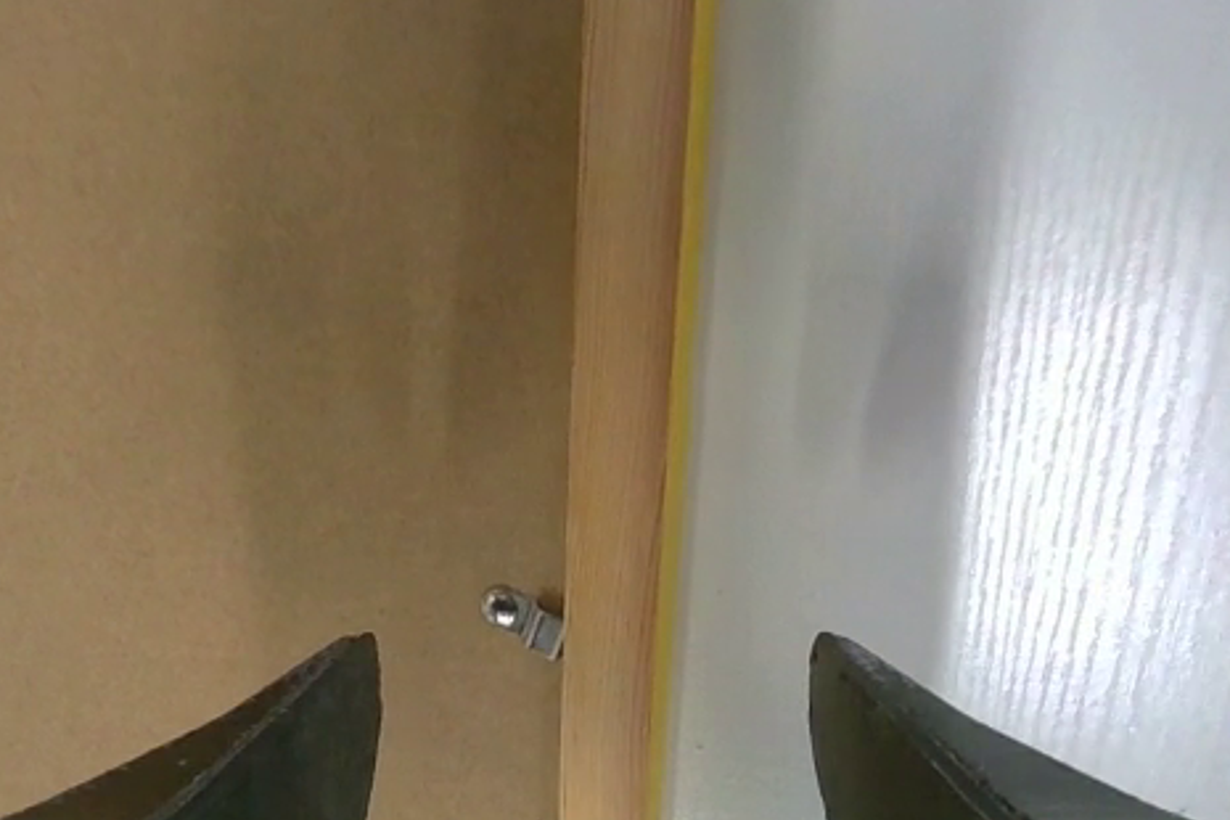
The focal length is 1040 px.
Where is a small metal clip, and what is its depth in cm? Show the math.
Position in the image: (509, 609)
Endpoints: (485, 593), (561, 642)
Size in the image = sqrt((561 - 485)^2 + (642 - 593)^2) = 90 px
True size ≈ 1.7 cm
Distance = focal length * true size / size in the image = 1040 * 1.7 / 90 = 19.6 cm
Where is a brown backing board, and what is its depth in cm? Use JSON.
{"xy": [160, 218], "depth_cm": 18.9}
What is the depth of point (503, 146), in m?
0.171
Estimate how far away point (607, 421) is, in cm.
17.3
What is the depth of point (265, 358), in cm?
19.1
